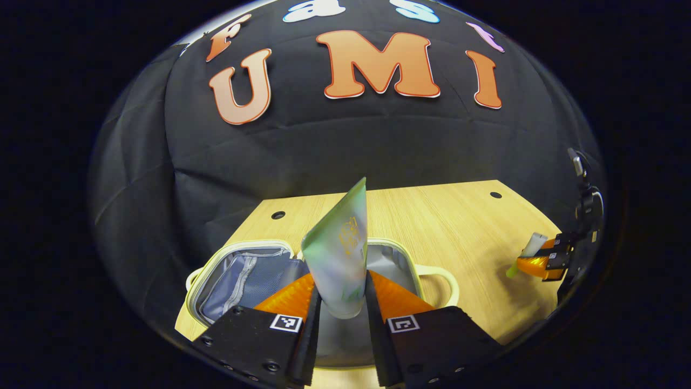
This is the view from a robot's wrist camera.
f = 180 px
Operator: For my depth test, please say which of the point at (x=441, y=305) and the black cloth wall at (x=377, y=146) is the farther object. Answer in a sentence.
Robot: The black cloth wall at (x=377, y=146) sits farther back.
Operator: what is distance between the black cloth wall at (x=377, y=146) and the point at (x=270, y=268)
Report lengths in inches. Tell me briefly.
Robot: Close to 21 inches.
Operator: If you measured from the camera, would the point at (x=447, y=263) or the point at (x=469, y=298) be closer? Answer in a sentence.
Robot: It's the point at (x=469, y=298).
Operator: Find the distance between the point at (x=394, y=160) and the camera. Report lengths in inches. Answer in a sentence.
Robot: I'd say 24 inches.
Operator: whats closer to the camera the point at (x=270, y=268) or the point at (x=425, y=243)
Answer in a sentence.
Robot: I'd say the point at (x=270, y=268).
Operator: Depth to the point at (x=388, y=113), please. Report lengths in inches. Answer in a sentence.
Robot: I'd say 20 inches.
Operator: Find the distance between the point at (x=425, y=243) and the point at (x=469, y=298). Report lengths in inches. Answer in a sentence.
Robot: It's about 8 inches.
